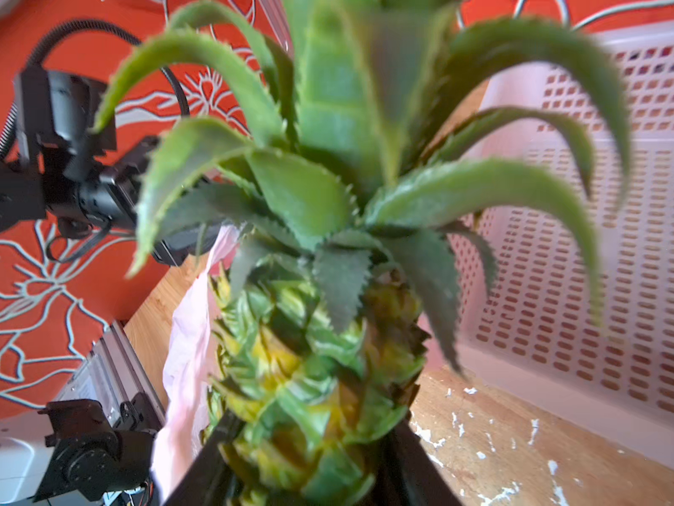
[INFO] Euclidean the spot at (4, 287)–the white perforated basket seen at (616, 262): 86.0 cm
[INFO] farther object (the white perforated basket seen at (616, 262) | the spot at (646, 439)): the white perforated basket seen at (616, 262)
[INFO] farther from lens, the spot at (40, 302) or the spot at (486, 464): the spot at (40, 302)
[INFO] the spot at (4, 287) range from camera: 43.7 cm
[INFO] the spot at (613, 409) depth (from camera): 26.1 cm
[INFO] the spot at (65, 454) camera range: 27.5 cm
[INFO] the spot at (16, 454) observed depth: 24.3 cm
